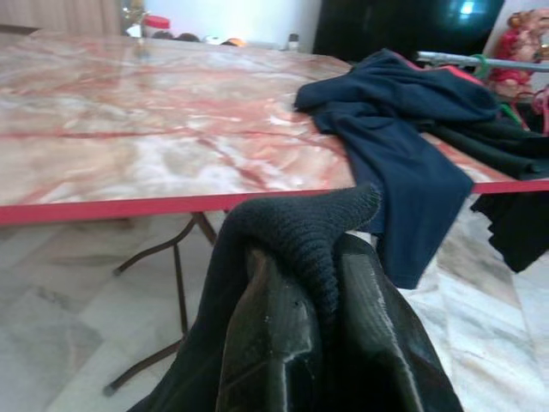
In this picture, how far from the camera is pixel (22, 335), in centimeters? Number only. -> 95.4
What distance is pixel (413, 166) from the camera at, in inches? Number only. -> 16.7
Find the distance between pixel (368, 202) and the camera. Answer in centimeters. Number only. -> 10.1
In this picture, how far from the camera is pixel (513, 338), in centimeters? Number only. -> 119.4
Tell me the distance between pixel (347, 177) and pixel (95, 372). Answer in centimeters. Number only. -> 87.5
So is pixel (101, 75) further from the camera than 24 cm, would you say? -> Yep
